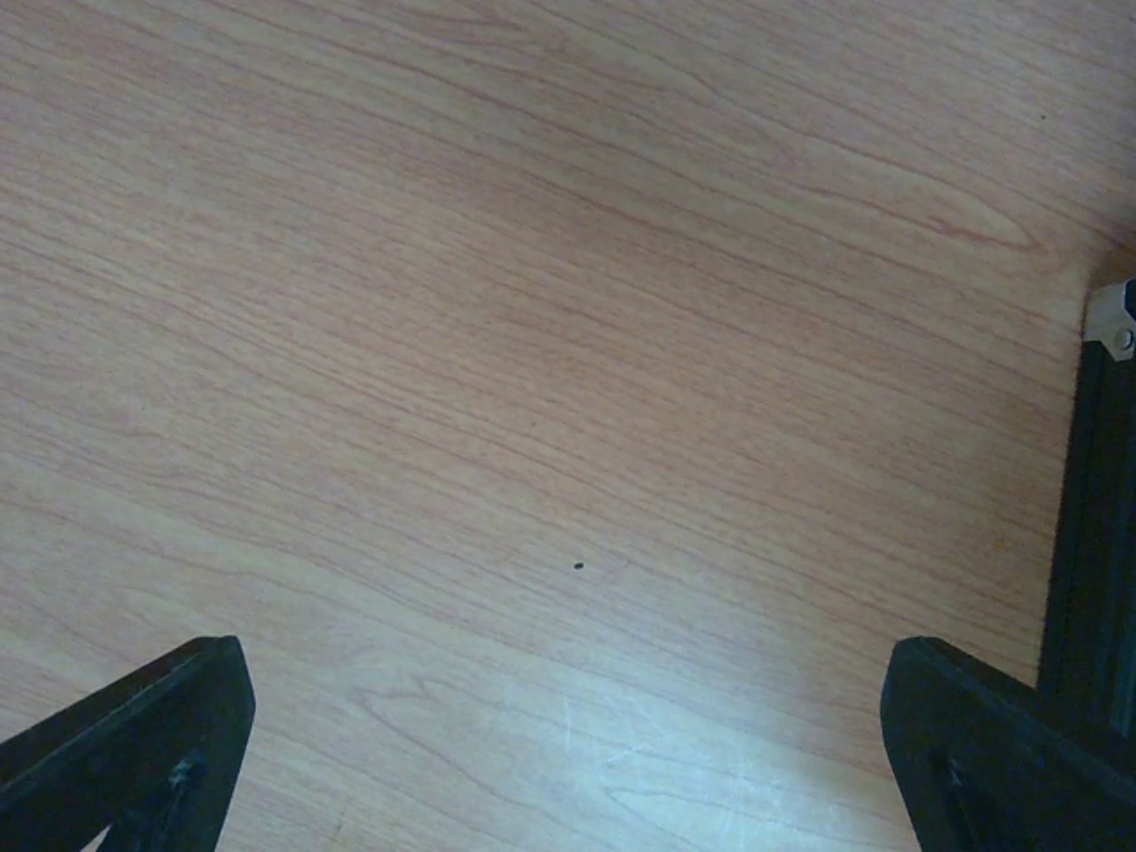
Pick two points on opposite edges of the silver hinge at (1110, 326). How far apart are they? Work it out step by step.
Actual span ≈ 1.9 cm
Edges: (1110, 286), (1110, 354)
Span in the image = 354 - 286 = 68 px
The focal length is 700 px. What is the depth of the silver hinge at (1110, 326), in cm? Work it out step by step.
Depth = focal length * actual span / span in the image = 700 * 1.9 / 68 = 19.6 cm
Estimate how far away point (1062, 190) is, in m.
0.197
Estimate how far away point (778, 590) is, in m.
0.210
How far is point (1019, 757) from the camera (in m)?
0.069
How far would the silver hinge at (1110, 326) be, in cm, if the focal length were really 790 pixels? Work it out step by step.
Depth = focal length * actual span / span in the image = 790 * 1.9 / 68 = 22.1 cm
